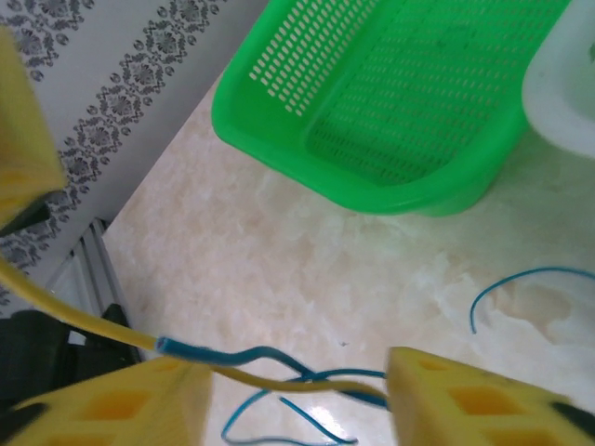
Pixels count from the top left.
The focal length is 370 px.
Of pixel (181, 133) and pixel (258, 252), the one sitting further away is pixel (181, 133).
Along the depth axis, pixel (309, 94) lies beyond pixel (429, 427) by 31cm.
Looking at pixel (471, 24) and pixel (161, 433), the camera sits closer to pixel (161, 433).
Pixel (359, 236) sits 30cm from the camera.
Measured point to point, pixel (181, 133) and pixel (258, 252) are 29cm apart.
